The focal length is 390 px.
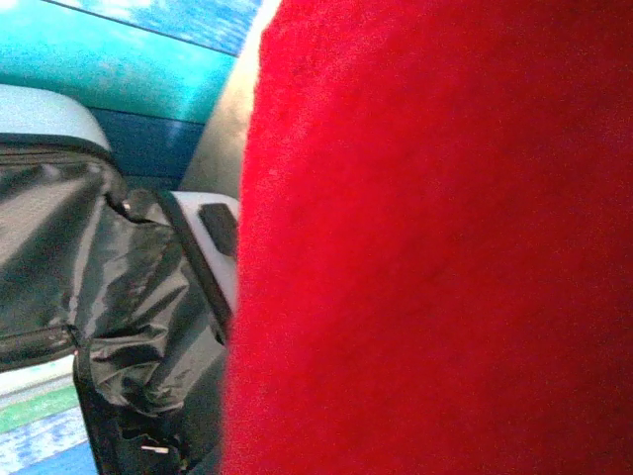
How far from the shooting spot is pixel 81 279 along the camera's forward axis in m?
0.434

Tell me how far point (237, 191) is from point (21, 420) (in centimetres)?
78.8

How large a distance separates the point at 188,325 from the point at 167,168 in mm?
196

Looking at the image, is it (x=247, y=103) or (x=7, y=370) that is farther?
(x=7, y=370)

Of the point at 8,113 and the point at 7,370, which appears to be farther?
the point at 7,370

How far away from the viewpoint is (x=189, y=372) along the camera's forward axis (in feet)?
1.523

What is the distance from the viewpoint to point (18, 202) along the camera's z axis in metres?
0.326

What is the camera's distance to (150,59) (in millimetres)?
362

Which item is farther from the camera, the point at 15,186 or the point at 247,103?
the point at 247,103

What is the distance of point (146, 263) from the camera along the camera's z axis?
0.412 meters

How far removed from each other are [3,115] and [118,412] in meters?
0.389

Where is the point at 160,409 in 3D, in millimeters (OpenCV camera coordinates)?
(-207, 231, 512)

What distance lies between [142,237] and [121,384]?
259 mm

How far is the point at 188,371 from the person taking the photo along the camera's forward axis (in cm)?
46.4

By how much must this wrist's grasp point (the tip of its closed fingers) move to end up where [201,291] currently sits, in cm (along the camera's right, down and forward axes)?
(-8.4, 0.7, 18.0)

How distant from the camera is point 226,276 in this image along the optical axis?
293mm

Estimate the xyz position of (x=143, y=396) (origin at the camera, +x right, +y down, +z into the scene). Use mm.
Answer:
(-233, 217, 518)

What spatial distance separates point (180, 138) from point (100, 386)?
346 millimetres

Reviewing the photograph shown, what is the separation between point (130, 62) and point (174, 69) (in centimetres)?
4.1

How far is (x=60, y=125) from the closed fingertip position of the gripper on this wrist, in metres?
0.313

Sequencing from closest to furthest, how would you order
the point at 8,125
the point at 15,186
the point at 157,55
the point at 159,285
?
the point at 8,125
the point at 15,186
the point at 157,55
the point at 159,285

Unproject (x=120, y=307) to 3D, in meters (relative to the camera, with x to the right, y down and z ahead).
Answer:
(-0.236, 0.086, 0.463)

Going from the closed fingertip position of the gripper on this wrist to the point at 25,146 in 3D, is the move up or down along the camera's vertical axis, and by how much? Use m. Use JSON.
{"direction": "up", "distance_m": 0.097}

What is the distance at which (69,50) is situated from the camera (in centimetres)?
32.3

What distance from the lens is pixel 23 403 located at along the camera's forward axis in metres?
0.816

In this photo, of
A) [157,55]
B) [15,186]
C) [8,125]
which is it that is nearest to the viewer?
[8,125]
